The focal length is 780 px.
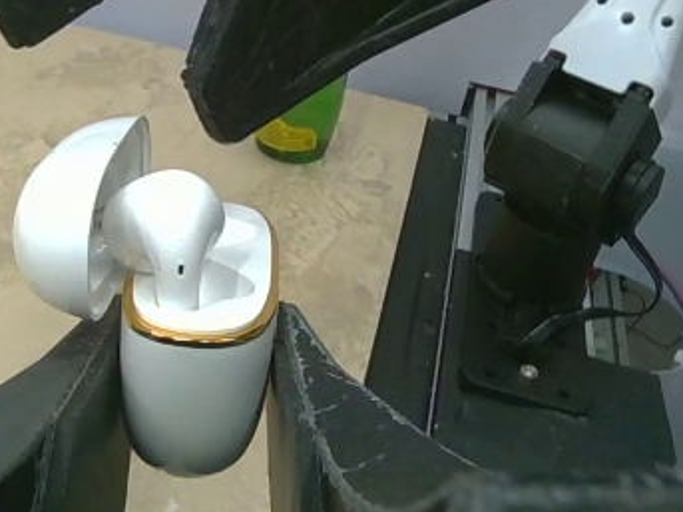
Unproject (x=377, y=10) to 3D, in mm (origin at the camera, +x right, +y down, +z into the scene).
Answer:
(6, -39, 123)

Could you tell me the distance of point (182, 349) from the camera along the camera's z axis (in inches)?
4.07

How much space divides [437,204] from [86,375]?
515 millimetres

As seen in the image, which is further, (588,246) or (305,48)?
(588,246)

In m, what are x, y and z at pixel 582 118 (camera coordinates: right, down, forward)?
(0.124, -0.072, 0.415)

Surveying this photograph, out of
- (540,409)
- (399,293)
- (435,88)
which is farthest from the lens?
(435,88)

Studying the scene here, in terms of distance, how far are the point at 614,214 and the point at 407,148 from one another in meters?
0.26

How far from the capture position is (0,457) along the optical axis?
73 millimetres

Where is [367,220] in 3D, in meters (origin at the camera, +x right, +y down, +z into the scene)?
(0.017, -0.026, 0.560)

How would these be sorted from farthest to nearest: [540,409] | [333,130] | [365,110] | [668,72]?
[365,110], [333,130], [540,409], [668,72]

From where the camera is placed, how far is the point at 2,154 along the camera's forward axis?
1.773 ft

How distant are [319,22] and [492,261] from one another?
1.303 feet

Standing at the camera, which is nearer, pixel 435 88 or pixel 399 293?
pixel 399 293

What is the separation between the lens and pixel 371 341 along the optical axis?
467 mm

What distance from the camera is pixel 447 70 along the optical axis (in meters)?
0.75

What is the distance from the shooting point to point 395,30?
0.12m

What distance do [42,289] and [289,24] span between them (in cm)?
5.2

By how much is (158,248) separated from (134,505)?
28.5 cm

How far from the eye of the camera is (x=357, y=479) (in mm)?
71

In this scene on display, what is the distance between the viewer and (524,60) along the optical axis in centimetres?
72.7

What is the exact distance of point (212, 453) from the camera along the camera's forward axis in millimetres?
112

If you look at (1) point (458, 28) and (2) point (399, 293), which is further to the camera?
(1) point (458, 28)

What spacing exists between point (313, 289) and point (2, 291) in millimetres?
188
